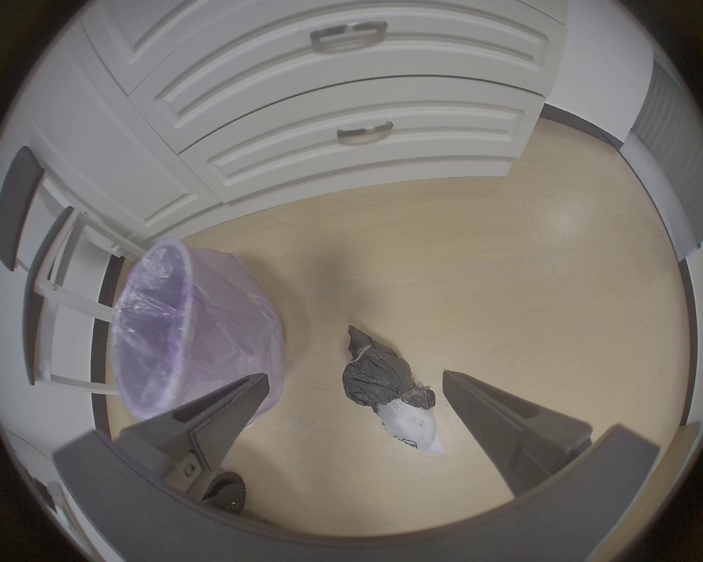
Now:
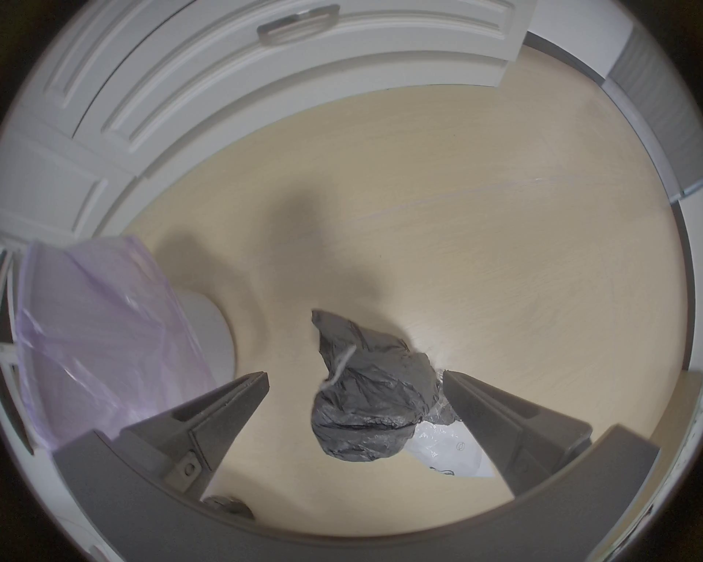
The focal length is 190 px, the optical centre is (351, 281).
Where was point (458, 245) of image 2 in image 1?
[442, 303]
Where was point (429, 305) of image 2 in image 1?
[417, 338]
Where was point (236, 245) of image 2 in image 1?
[298, 278]
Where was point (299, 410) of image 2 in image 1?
[319, 395]
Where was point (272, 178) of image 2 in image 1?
[329, 238]
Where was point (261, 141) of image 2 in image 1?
[324, 207]
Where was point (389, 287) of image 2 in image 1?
[394, 323]
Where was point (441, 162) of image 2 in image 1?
[442, 245]
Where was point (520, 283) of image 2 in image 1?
[485, 333]
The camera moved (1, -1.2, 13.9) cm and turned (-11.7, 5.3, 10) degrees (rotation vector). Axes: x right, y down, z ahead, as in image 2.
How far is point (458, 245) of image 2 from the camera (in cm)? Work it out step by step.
Same point in image 1: (442, 303)
Lens distortion: too large to triangulate
Depth by eye ≈ 21.2 cm
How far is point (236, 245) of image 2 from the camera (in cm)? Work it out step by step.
Same point in image 1: (298, 278)
Lens distortion: too large to triangulate
Depth by eye ≈ 25.3 cm
